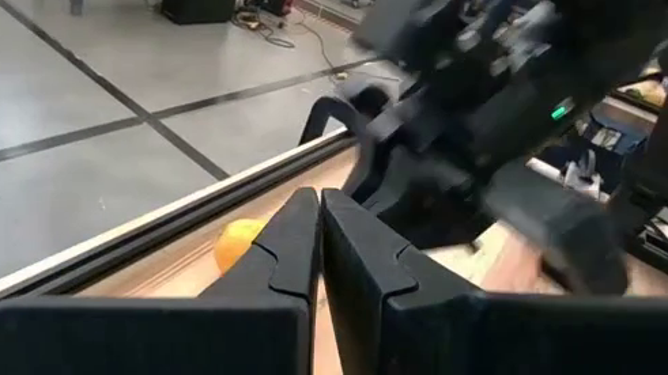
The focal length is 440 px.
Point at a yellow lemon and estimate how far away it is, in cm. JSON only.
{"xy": [241, 231], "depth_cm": 38.2}
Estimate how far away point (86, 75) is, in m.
2.501
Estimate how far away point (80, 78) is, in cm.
245.1
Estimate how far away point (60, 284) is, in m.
0.333
